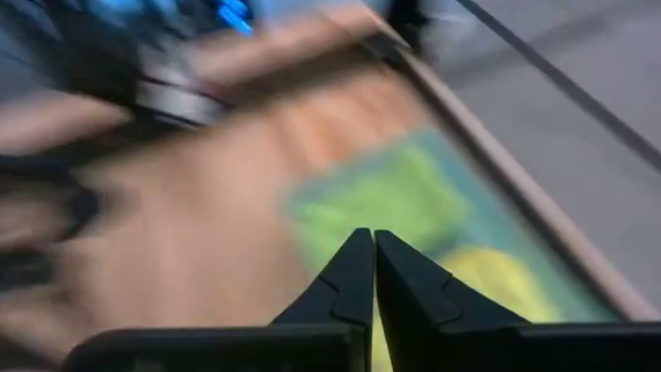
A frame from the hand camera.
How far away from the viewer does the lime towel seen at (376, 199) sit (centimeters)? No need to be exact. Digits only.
39
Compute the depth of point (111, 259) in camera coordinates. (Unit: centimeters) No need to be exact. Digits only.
44
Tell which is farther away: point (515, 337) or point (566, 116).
point (566, 116)
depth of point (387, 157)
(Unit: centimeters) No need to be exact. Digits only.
41
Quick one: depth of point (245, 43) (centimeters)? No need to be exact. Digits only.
64
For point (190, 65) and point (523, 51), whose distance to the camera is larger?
point (523, 51)
